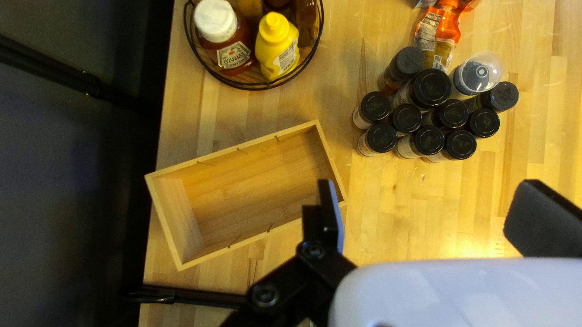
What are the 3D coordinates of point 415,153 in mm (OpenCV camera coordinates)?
(193, -24, 487)

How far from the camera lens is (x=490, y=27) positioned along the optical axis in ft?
1.887

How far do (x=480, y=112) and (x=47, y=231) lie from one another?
71.8cm

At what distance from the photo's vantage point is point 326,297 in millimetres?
102

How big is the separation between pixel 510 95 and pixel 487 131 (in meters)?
0.059

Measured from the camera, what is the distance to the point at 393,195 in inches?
22.49

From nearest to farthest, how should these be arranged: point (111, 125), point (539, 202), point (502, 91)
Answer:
point (539, 202) < point (502, 91) < point (111, 125)

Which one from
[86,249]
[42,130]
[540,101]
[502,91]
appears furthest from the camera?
[86,249]

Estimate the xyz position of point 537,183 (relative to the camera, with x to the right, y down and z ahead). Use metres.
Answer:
(0.107, 0.006, 0.137)

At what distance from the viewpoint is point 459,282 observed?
7.5 cm

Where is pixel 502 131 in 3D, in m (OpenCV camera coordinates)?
(0.381, -0.068, 0.569)

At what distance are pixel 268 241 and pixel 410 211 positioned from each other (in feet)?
0.853

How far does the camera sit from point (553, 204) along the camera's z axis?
0.124m

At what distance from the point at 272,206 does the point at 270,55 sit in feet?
0.844

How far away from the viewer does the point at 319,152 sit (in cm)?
56.9

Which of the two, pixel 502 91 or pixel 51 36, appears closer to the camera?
pixel 502 91

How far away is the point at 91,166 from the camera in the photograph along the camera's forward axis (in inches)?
24.82

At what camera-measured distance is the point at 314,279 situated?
98mm

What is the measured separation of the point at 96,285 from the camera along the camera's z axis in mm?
662

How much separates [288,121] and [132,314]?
0.628m

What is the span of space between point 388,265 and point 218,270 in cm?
54.4

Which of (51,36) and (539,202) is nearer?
(539,202)

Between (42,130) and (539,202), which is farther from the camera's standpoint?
(42,130)
